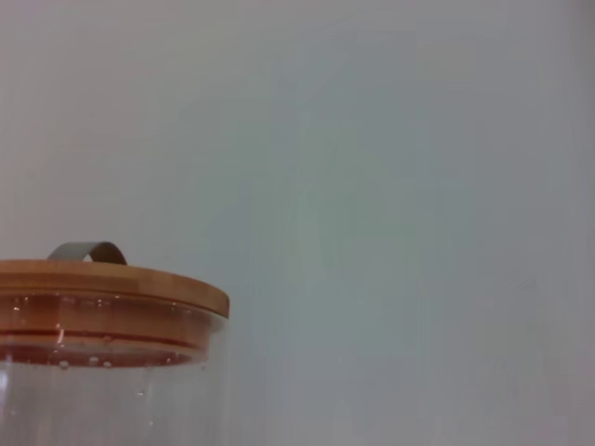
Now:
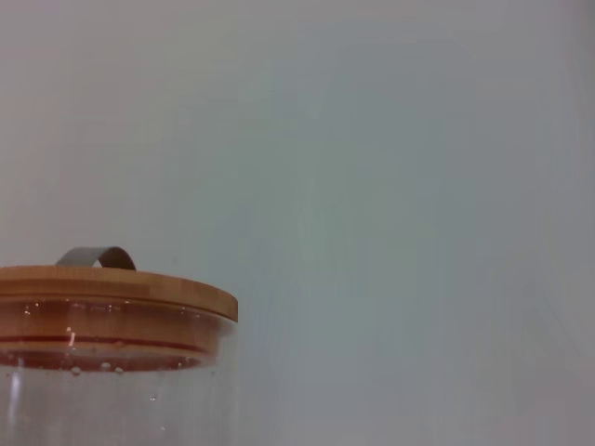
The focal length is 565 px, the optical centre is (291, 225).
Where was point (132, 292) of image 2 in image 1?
[122, 287]
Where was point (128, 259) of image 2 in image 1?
[119, 254]
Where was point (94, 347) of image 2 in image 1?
[83, 342]
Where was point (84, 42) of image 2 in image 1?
[79, 37]
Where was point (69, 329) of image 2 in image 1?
[58, 325]
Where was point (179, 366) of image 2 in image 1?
[168, 362]
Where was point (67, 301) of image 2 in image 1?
[57, 295]
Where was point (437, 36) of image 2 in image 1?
[432, 36]
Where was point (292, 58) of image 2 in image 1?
[287, 56]
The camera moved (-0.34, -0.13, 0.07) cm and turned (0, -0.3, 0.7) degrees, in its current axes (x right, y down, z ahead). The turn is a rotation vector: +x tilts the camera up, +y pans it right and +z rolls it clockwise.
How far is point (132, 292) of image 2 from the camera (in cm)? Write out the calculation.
Same point in image 1: (122, 287)
Lens distortion: small
Corrected for the turn = (122, 287) rotated by (0, 0.3, -0.7) degrees = (126, 289)
Shift in x = 126 - 132 = -6 px, too small to triangulate
Estimated depth ≈ 26.9 cm
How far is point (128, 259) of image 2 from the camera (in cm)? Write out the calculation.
Same point in image 1: (119, 254)
Lens distortion: small
Corrected for the turn = (119, 254) rotated by (0, 0.3, -0.7) degrees = (123, 256)
Shift in x = 123 - 128 = -5 px, too small to triangulate
Estimated depth ≈ 33.4 cm
